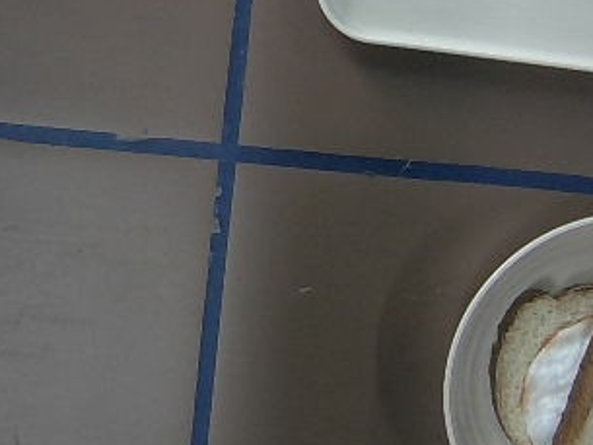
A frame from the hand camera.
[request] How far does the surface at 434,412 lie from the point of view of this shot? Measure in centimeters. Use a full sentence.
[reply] The distance between the lens and the surface at 434,412 is 53.6 centimeters.
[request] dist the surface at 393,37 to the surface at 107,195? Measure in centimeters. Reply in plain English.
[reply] Straight-line distance, the surface at 393,37 to the surface at 107,195: 18.2 centimeters.
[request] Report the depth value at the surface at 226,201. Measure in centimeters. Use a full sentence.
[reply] From the viewpoint of this photo, the surface at 226,201 is 51.0 centimeters away.
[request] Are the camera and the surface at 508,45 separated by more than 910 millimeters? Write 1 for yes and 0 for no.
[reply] 0
